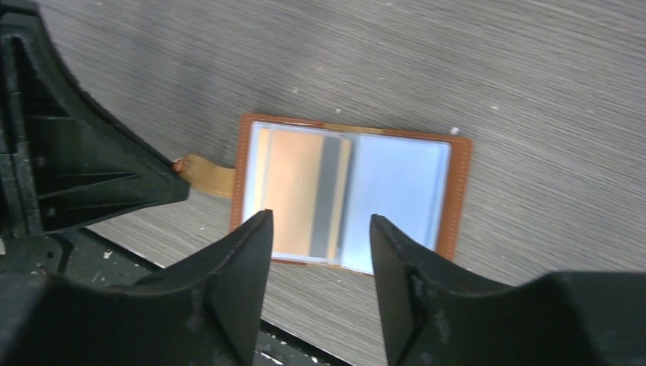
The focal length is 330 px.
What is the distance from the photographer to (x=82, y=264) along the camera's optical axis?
28.5 centimetres

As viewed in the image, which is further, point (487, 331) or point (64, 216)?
point (64, 216)

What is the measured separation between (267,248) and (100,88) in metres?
0.230

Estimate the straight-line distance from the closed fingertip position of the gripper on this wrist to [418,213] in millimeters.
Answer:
103

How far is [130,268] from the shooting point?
0.277 metres

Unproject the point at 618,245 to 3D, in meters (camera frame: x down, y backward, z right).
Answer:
(0.040, -0.213, 0.191)

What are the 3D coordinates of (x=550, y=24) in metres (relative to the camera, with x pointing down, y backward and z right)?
(-0.101, -0.207, 0.143)

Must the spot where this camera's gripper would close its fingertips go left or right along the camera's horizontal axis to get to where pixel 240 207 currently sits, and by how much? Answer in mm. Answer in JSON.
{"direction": "left", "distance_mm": 59}

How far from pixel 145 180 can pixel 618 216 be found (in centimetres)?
29.6

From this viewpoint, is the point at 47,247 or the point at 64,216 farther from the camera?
the point at 47,247

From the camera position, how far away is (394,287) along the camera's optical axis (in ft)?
0.308

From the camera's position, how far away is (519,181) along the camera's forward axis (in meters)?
0.219

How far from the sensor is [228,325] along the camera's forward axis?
0.082 metres

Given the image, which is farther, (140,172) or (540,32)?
(540,32)

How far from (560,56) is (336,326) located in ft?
0.792

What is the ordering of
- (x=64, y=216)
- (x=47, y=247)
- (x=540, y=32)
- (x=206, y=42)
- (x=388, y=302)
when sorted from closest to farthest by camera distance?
1. (x=388, y=302)
2. (x=64, y=216)
3. (x=540, y=32)
4. (x=206, y=42)
5. (x=47, y=247)

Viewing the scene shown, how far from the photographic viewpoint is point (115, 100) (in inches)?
10.38

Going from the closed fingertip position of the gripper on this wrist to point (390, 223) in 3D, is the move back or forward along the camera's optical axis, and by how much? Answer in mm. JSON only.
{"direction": "back", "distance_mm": 20}

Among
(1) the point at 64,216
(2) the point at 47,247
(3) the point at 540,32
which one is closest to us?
(1) the point at 64,216

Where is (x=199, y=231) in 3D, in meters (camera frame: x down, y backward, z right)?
(0.038, -0.264, -0.101)

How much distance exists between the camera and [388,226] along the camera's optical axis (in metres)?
0.125

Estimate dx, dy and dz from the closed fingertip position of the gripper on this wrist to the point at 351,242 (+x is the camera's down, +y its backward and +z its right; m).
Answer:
(0.024, -0.081, 0.022)

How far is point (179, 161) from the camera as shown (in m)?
0.215

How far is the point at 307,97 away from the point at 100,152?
132 mm

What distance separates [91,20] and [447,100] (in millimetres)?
281

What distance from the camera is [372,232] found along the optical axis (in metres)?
0.135

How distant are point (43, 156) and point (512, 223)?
10.76 inches
